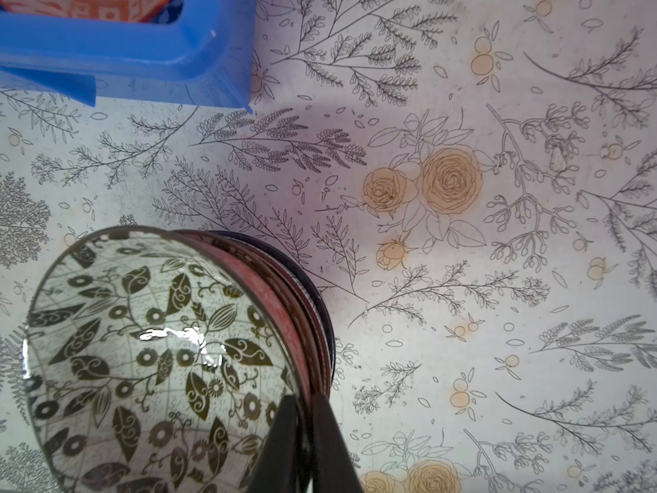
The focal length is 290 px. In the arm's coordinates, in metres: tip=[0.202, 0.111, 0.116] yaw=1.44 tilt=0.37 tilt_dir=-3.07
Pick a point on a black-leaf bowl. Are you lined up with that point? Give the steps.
Black-leaf bowl: pixel (144, 353)
Spot straight below the gripper: (313, 306)
Offset right in the image ≈ -0.084 m
Offset up in the image ≈ -0.006 m
Image right, in the arm's axes = (cos(yaw), sin(yaw)) = (cos(1.44), sin(1.44)) = (0.130, 0.991)
Image up, in the arm's axes = (-sin(yaw), cos(yaw)) = (-0.991, 0.130)
Move = offset right × image right + offset up × image up = -0.084 × (0.130, 0.991) + (-0.006) × (-0.991, 0.130) = (-0.005, -0.084) m
Goal = tip + move = (0.202, 0.111) + (-0.005, -0.084) = (0.197, 0.027) m
Distance to move = √((-0.005)² + (-0.084)²) = 0.084 m
Lined up (within 0.02 m)? 0.084 ≥ 0.02, so no
